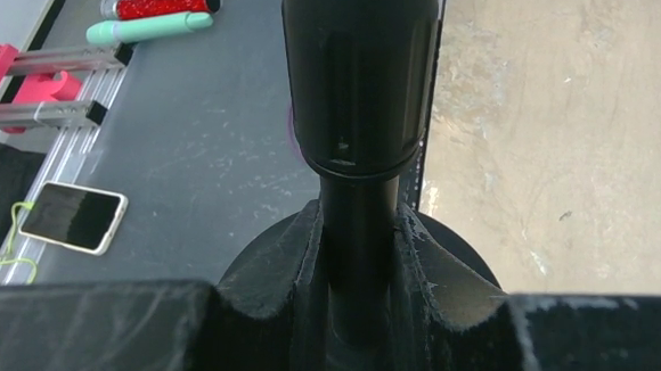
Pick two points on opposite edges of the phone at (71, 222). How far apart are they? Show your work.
True span ~ 8.0 cm
Opposite edges: (65, 246), (82, 187)
Span in pixels = sqrt((82 - 65)**2 + (246 - 187)**2) = 61 px
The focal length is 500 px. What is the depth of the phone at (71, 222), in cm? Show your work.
Distance = focal length * true span / span in pixels = 500 * 8.0 / 61 = 65.6 cm
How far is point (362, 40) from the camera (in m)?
0.074
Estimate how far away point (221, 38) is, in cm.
74.0
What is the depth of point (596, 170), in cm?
46.3
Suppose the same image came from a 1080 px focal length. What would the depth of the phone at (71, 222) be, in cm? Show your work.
Distance = focal length * true span / span in pixels = 1080 * 8.0 / 61 = 141.6 cm
